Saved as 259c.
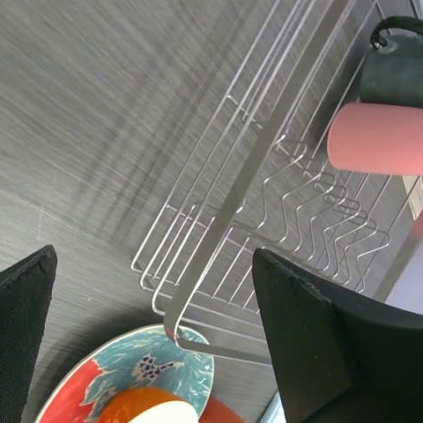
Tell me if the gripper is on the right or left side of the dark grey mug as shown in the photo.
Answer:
Left
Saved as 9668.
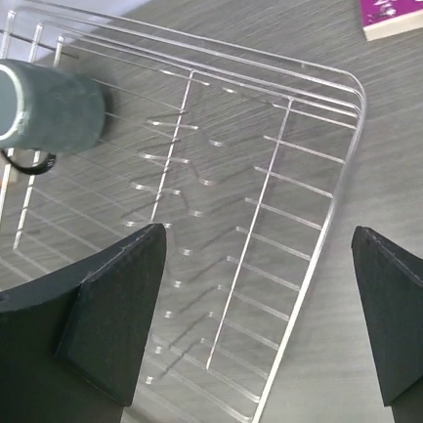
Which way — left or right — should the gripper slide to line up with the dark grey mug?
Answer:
Left
